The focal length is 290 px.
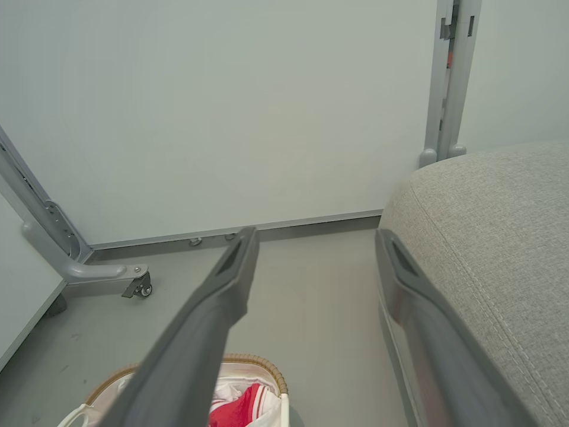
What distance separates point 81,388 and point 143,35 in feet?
2.36

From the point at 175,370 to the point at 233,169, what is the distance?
68.9 centimetres

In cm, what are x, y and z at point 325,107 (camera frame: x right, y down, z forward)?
(9.2, -23.4, 63.5)

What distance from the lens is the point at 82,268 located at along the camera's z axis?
76.2 centimetres

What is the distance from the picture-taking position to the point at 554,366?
7.07 inches

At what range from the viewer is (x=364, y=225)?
856mm

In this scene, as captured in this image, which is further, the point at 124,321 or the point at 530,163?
the point at 124,321

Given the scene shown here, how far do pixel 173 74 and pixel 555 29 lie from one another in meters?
0.78

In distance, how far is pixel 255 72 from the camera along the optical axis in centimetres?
60.1

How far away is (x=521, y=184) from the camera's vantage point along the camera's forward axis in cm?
30.9

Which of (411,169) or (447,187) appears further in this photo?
(411,169)

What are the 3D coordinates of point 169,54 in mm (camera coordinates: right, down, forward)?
(-227, -317, 586)

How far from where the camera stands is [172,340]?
0.227ft

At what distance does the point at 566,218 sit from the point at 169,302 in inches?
31.00

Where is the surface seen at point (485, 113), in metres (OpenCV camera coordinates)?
(0.457, -0.228, 0.621)

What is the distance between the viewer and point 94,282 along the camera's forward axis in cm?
76.7

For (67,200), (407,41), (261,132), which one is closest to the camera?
(407,41)

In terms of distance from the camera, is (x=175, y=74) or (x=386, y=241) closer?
(x=386, y=241)

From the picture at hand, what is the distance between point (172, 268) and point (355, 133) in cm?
62.9

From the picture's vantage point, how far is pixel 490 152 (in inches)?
15.64

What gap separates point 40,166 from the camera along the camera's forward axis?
74.1 centimetres

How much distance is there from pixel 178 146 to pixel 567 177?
0.71 metres

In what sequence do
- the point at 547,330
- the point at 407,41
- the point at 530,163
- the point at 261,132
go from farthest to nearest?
the point at 261,132 > the point at 407,41 > the point at 530,163 > the point at 547,330
